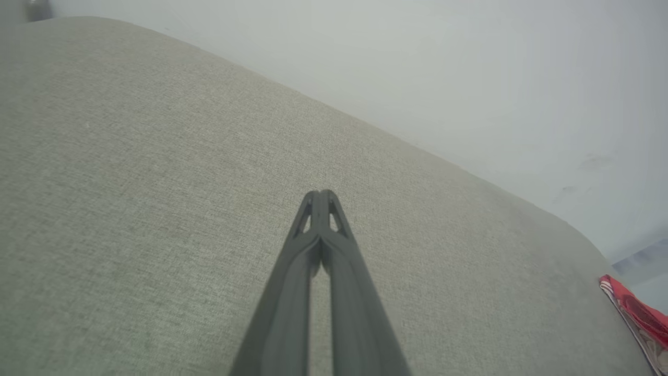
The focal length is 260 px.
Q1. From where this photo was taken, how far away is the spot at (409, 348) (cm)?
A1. 18.9 centimetres

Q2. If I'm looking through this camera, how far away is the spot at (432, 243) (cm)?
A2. 27.3 centimetres

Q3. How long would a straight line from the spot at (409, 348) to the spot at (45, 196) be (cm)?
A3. 26.9 centimetres

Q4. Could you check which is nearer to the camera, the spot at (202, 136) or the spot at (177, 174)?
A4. the spot at (177, 174)

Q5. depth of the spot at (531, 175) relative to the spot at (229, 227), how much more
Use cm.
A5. 51.4 centimetres

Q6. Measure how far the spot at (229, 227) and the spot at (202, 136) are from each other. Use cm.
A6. 10.5 centimetres

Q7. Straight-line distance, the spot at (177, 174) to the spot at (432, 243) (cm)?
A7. 25.2 centimetres

